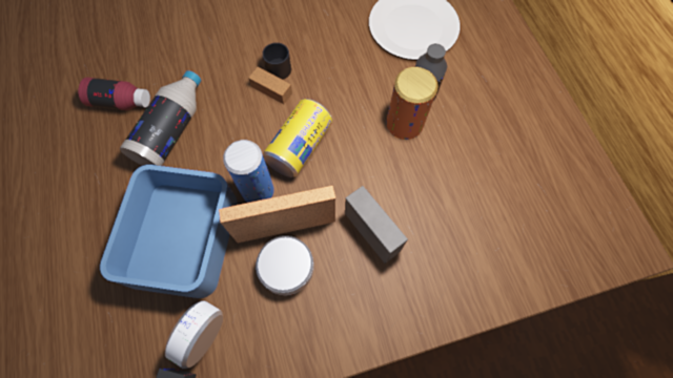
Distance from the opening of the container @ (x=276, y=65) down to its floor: 0.041 metres
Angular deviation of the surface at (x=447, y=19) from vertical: 70°
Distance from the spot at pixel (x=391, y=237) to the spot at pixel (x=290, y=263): 0.154 metres
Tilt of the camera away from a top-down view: 22°
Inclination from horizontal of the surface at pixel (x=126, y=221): 89°
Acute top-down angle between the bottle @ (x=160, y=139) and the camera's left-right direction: 68°
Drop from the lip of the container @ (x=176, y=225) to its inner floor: 0.063 metres
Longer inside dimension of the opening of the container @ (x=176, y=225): 0.164 metres
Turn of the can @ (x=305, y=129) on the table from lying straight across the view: 60°
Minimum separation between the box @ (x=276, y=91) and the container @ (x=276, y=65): 0.007 metres
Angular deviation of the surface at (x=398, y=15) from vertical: 90°
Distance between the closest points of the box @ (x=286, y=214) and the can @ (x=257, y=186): 0.034 metres
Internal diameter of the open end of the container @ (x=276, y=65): 0.044 metres
